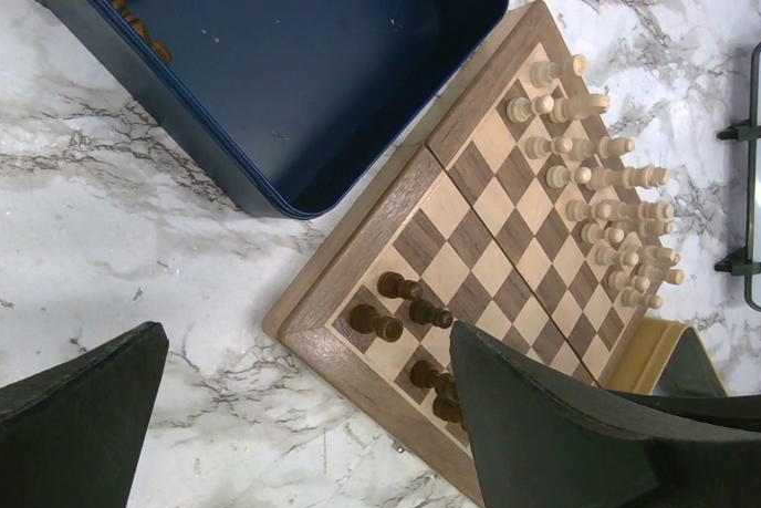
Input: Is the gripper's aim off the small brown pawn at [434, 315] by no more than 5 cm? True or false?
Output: False
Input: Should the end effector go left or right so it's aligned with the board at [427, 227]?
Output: right
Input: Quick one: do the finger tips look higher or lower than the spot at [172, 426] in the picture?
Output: Higher
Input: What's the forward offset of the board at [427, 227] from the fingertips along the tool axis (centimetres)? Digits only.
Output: 13
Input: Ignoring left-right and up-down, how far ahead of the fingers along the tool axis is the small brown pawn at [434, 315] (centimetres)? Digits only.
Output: 8
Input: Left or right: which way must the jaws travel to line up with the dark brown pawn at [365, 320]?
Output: right
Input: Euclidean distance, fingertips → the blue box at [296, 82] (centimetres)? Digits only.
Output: 17
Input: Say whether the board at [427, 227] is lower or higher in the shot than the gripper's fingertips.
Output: Higher
